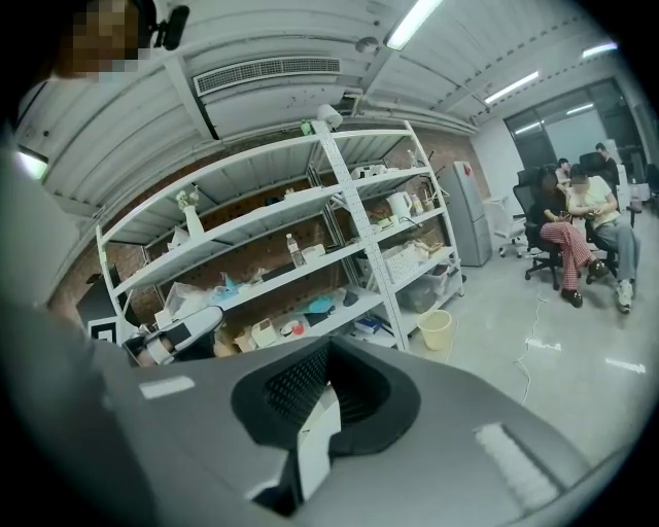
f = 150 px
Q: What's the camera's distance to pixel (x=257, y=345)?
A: Its depth is about 97.5 cm.
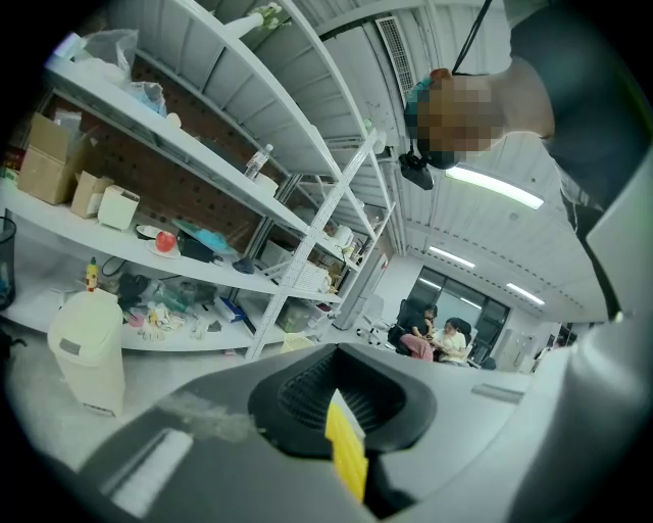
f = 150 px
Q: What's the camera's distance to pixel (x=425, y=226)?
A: Its depth is about 335.5 cm.
